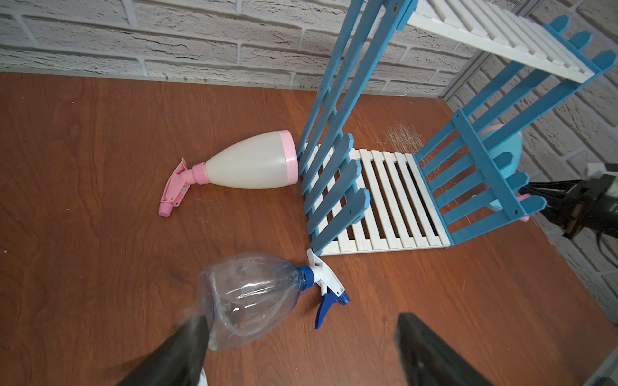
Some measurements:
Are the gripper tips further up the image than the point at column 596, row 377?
yes

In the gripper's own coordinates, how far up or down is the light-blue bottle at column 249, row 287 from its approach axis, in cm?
9.6 cm down

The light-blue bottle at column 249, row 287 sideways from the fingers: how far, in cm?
5.8 cm left

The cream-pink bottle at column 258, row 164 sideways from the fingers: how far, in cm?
6.7 cm left

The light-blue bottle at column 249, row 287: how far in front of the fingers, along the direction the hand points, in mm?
approx. 105 mm

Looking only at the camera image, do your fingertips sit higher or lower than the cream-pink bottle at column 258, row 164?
lower

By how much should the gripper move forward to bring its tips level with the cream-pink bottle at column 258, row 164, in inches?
approx. 9.6 in

